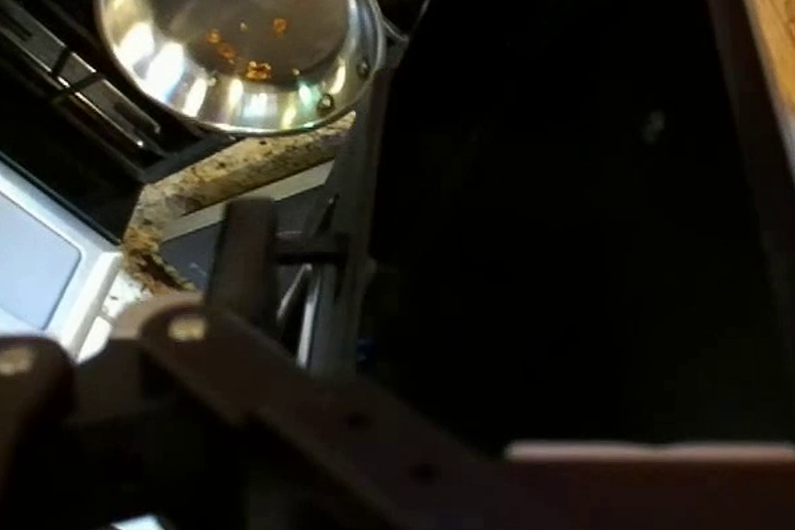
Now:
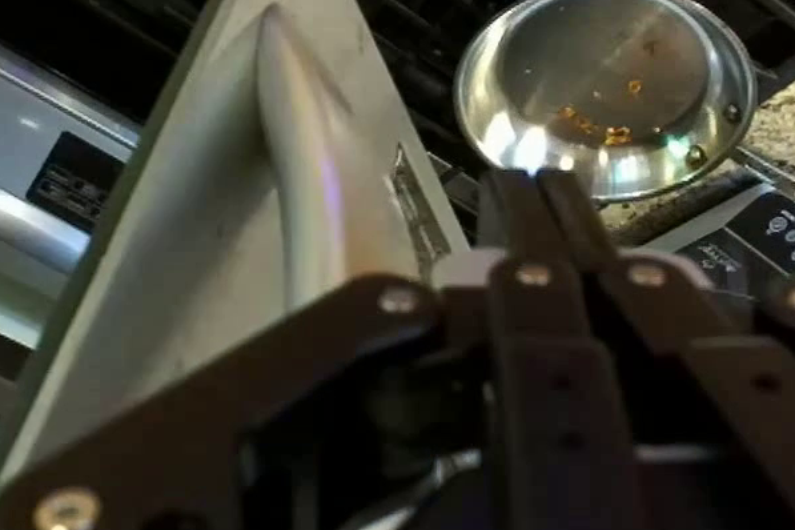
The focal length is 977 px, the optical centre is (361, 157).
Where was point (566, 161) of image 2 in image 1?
[200, 85]
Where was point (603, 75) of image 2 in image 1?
[251, 8]
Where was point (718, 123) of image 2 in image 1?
[349, 76]
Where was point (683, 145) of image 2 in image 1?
[315, 92]
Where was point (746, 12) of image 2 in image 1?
out of view
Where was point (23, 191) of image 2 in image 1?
out of view
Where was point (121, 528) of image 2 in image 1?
on the gripper
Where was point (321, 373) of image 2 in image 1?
on the gripper
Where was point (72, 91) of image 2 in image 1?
out of view
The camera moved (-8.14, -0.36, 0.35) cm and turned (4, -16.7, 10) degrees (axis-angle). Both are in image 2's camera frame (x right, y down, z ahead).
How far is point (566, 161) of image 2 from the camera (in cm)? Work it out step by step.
Same point in image 1: (200, 85)
Lens distortion: small
Corrected for the turn = (200, 85) rotated by (-4, 16.7, -10) degrees = (482, 158)
Parallax in x = 482 − 566 = -84 px
Pixels from centre = 482 − 361 = 121 px
Depth = (focal length × move right − pixels from centre × move ahead) ÷ parallax = (977 × (-8.14) − 121 × 0.35) ÷ (-84) = (-7952.78 − 42.35) ÷ (-84) = -7995.13 ÷ (-84) = 95.2 cm
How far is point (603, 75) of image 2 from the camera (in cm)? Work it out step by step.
Same point in image 1: (251, 8)
Lens distortion: small
Corrected for the turn = (251, 8) rotated by (-4, 16.7, -10) degrees = (518, 73)
Parallax in x = 518 − 603 = -85 px
Pixels from centre = 518 − 361 = 157 px
Depth = (focal length × move right − pixels from centre × move ahead) ÷ parallax = (977 × (-8.14) − 157 × 0.35) ÷ (-85) = (-7952.78 − 54.95) ÷ (-85) = -8007.73 ÷ (-85) = 94.2 cm
